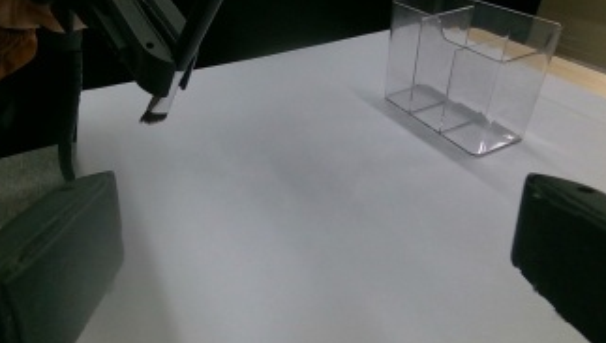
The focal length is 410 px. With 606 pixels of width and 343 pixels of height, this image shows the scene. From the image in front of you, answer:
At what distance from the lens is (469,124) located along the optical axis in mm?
336

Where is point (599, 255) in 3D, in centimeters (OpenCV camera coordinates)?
(4.9, 1.4, 7.1)

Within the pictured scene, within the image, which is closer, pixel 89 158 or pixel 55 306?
pixel 55 306

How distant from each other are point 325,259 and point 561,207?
0.650ft

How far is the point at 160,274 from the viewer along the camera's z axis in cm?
25.9

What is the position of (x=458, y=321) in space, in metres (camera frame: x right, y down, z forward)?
(0.085, 0.082, 0.230)

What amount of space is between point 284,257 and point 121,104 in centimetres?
29.8

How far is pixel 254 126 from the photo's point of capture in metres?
0.40

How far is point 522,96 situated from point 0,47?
1.190 feet

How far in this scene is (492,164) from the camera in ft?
1.11

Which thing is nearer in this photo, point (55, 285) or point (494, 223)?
point (55, 285)

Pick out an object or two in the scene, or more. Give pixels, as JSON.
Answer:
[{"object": "clear plastic organiser", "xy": [469, 66]}]

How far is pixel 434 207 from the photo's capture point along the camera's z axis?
0.30 metres

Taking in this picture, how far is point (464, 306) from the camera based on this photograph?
23.7 cm

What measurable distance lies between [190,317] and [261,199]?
10.6 centimetres

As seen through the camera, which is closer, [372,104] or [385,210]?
[385,210]

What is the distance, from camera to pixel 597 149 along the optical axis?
349 millimetres

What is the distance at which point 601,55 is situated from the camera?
140.7 cm
